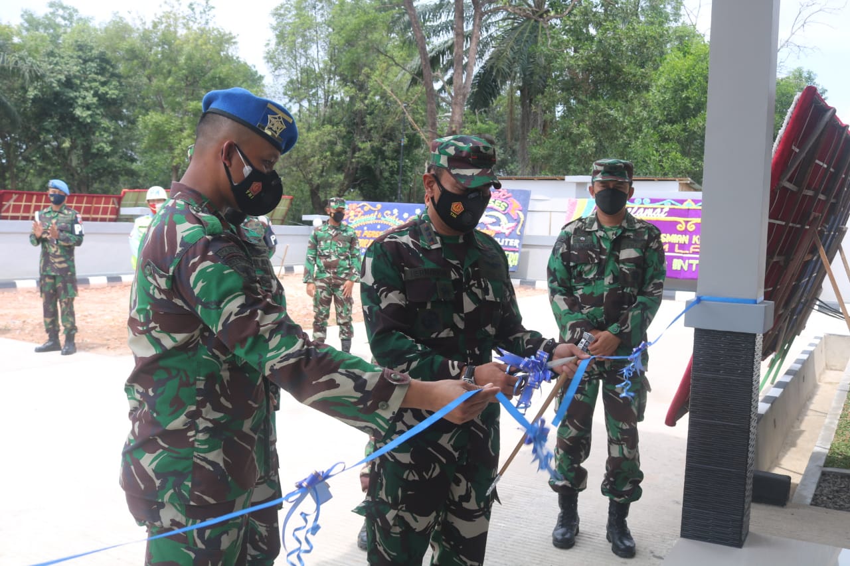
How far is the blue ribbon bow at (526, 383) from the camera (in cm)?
240.2
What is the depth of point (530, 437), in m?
2.115
